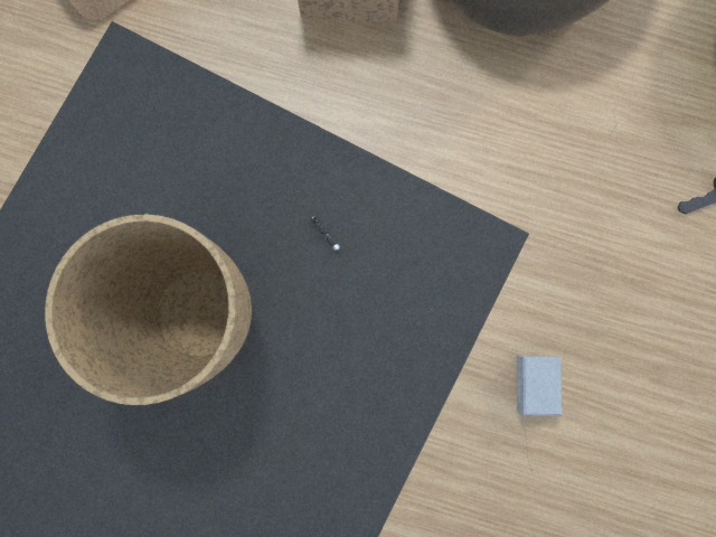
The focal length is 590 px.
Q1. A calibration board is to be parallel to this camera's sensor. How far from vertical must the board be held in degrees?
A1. around 84°

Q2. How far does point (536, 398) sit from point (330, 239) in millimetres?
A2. around 150 mm

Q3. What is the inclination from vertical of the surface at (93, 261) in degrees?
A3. around 2°

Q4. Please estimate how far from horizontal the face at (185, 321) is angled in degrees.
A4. around 0°

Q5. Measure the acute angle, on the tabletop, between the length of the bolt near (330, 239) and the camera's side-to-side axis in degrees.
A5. around 52°

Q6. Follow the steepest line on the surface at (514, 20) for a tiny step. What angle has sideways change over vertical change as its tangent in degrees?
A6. around 11°

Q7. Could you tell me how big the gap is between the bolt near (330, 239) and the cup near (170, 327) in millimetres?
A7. around 57 mm

